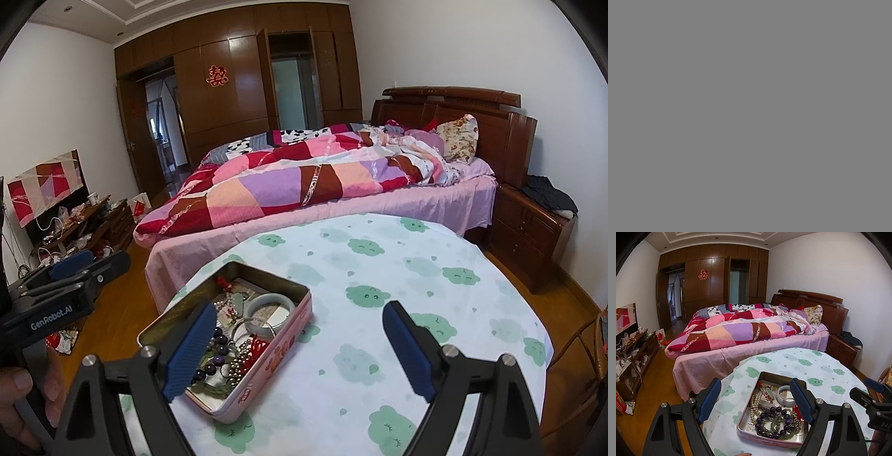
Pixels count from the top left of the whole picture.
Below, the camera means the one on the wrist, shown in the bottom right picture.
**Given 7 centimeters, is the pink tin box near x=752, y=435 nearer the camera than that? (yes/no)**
No.

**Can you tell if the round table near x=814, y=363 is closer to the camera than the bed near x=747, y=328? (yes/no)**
Yes.

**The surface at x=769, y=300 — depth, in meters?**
3.206 meters.

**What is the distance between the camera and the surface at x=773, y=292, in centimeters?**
292.1 centimeters.

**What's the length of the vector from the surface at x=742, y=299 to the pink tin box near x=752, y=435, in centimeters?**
377.2 centimeters.

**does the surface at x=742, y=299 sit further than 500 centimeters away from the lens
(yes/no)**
No.

